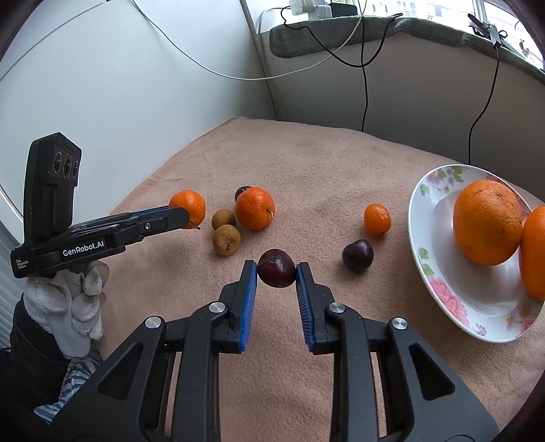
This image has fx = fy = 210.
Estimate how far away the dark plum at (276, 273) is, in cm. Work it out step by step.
True span ≈ 2.3 cm
Endpoints: (276, 248), (276, 287)
Apparent span = 287 - 248 = 39 px
Distance = focal length · true span / apparent span = 210 · 2.3 / 39 = 12.4 cm
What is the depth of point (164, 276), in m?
0.195
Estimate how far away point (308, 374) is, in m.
0.109
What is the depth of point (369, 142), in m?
0.260
